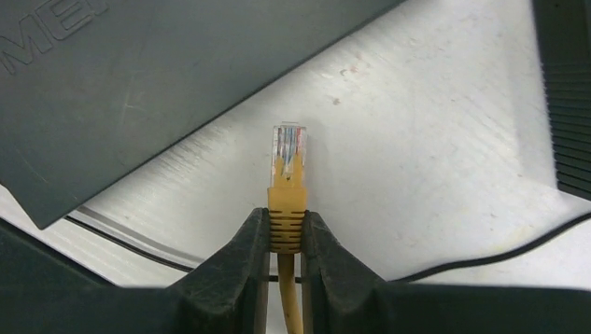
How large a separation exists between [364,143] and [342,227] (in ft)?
0.114

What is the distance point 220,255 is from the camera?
0.321 feet

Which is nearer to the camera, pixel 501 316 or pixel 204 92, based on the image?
pixel 501 316

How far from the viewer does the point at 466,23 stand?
147mm

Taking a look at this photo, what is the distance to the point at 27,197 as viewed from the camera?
13.0cm

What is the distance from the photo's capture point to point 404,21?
5.75 inches

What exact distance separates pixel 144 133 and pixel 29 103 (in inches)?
1.43

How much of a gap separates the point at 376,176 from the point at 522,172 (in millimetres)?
58

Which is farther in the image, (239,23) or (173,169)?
(173,169)

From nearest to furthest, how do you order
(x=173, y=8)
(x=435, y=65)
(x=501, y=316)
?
(x=501, y=316), (x=173, y=8), (x=435, y=65)

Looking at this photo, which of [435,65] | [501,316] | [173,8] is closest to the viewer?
[501,316]

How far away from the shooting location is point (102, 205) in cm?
15.7

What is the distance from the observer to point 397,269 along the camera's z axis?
0.166 metres

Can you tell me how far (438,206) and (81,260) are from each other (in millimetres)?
145

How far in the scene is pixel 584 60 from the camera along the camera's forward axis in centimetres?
12.8

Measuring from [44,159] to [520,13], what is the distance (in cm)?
17.1

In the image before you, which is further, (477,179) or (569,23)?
(477,179)

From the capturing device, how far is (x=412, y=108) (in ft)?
0.500

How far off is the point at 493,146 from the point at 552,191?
0.032 m

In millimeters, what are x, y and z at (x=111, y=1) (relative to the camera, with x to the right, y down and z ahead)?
(-54, -49, 119)

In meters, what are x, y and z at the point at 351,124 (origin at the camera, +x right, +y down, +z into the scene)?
(0.021, -0.016, 0.153)

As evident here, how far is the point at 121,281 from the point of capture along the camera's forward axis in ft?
0.538

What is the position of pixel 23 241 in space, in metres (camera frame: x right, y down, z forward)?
(-0.108, 0.030, 0.159)
